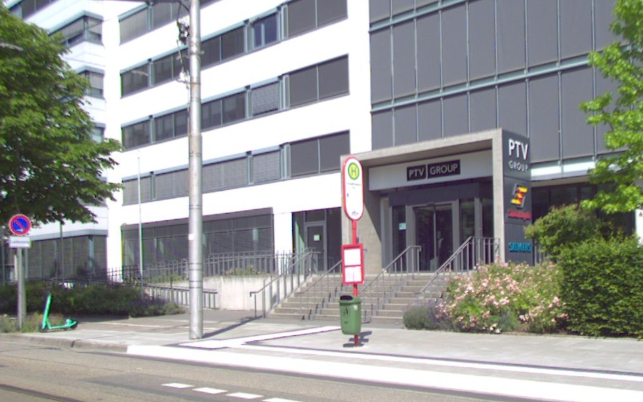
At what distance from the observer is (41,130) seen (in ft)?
63.2

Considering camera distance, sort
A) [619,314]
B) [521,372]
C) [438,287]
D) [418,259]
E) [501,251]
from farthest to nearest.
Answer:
[418,259] → [501,251] → [438,287] → [619,314] → [521,372]

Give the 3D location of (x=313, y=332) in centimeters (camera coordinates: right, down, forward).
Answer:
(-18, 314, 1586)

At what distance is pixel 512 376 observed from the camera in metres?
8.52

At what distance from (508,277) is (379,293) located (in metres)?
4.30

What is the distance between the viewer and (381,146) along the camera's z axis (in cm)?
2556

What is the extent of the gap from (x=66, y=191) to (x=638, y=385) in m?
17.6

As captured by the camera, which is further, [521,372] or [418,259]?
[418,259]

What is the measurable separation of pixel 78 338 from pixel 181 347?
533 cm

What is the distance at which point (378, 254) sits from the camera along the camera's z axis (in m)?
24.9

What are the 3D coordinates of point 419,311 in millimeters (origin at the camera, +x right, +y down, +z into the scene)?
(2305, 2512, 15052)

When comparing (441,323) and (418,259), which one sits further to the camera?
(418,259)

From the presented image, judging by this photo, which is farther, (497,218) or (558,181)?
(558,181)

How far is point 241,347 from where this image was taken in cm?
1303

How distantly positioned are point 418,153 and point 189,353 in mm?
11700

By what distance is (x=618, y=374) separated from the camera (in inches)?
323

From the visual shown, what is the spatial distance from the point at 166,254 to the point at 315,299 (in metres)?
22.6

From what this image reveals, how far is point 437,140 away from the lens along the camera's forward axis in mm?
21380

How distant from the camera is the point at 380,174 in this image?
2438cm

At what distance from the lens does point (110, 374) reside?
1041 cm

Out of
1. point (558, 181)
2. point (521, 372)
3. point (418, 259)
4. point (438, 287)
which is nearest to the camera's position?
point (521, 372)

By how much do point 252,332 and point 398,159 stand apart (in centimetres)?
899

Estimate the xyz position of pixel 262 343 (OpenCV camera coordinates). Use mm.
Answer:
(-1240, 2942, 13745)
